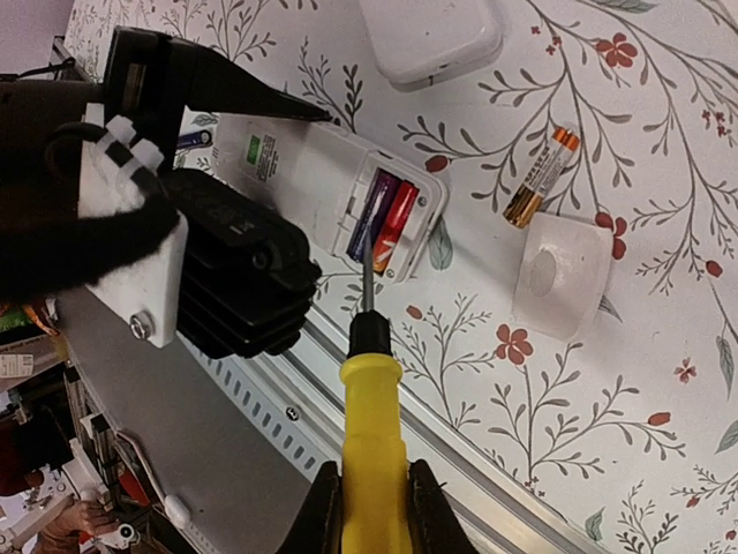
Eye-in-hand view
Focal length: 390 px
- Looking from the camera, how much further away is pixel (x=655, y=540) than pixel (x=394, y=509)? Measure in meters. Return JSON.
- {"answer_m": 0.071}
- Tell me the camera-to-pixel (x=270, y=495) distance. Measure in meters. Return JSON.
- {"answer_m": 0.296}
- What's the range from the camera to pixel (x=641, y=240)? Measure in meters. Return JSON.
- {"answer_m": 0.128}
